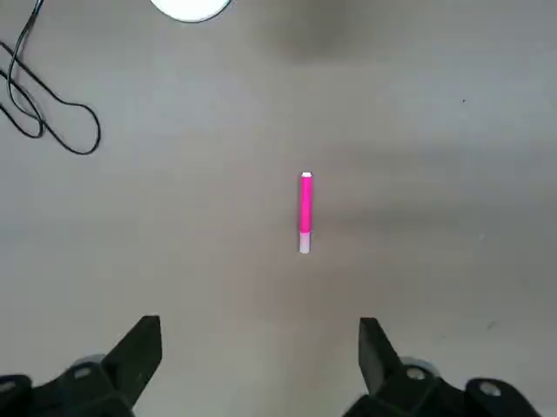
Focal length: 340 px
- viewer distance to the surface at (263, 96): 20.0 inches
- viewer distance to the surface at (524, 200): 21.5 inches
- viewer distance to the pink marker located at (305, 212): 21.3 inches
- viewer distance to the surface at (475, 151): 20.8 inches
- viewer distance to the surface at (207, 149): 20.8 inches
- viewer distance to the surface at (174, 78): 19.8 inches
